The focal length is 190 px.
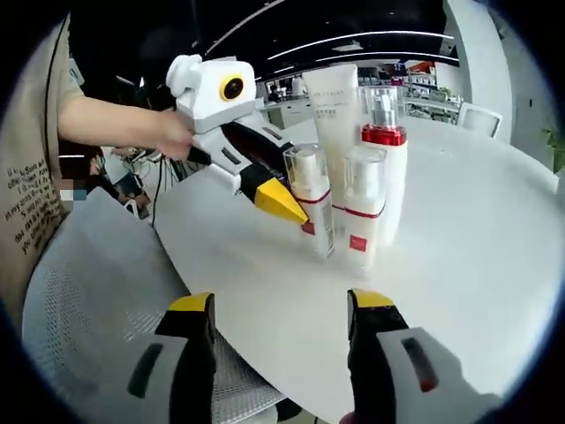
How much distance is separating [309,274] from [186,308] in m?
0.13

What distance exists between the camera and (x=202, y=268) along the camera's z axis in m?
0.23

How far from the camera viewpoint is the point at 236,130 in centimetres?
18.4

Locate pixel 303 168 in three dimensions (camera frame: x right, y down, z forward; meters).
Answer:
(0.017, -0.033, 0.138)

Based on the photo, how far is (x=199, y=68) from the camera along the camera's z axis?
4.44 inches

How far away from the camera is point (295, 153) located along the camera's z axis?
5.60 inches

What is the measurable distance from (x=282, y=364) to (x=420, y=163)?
1.413 feet

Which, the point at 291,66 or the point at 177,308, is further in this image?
the point at 291,66

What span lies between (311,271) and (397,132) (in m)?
0.16

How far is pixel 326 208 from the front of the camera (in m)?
0.16

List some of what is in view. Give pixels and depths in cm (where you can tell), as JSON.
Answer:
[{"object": "mesh chair", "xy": [93, 291]}, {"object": "tall white tube", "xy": [332, 110], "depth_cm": 15.2}, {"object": "red-collared pump bottle", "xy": [386, 141], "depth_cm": 12.1}, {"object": "white round table", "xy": [494, 230]}]

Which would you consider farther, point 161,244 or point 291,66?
point 291,66

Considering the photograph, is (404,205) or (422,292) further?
(404,205)

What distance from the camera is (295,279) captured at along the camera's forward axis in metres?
0.18

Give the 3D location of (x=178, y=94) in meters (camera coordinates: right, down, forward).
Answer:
(-0.095, -0.110, 0.129)

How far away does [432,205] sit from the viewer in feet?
0.69

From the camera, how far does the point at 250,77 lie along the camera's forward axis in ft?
0.47

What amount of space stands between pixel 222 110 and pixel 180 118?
0.06 m
